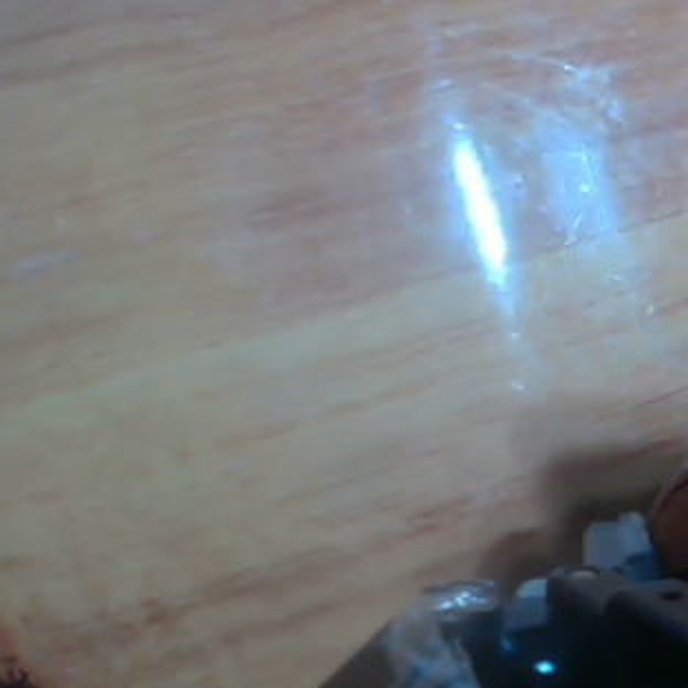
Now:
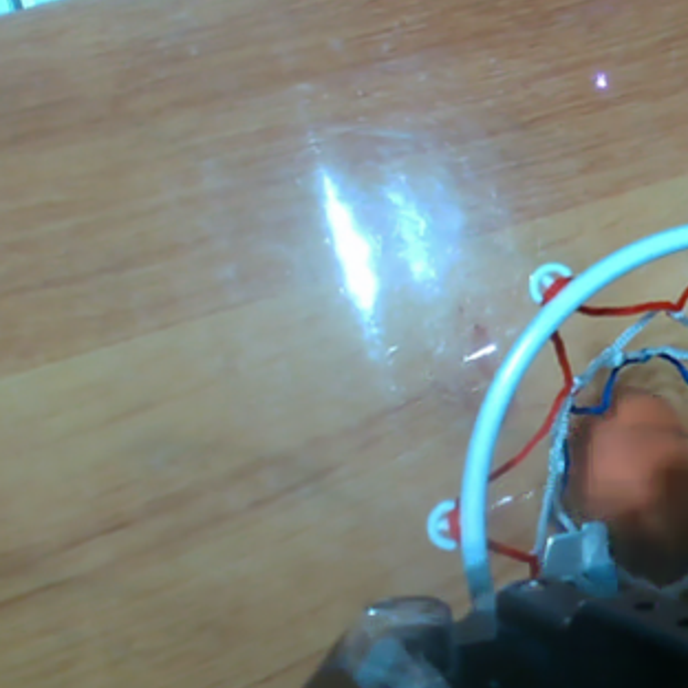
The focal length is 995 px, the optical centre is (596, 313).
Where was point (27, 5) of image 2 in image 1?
out of view
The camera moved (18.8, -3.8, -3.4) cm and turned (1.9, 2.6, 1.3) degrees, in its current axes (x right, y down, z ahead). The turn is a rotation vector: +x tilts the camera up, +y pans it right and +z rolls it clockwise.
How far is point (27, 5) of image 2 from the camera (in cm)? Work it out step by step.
Match in image 1: out of view, so can't triangulate
Depth ≈ 47.6 cm
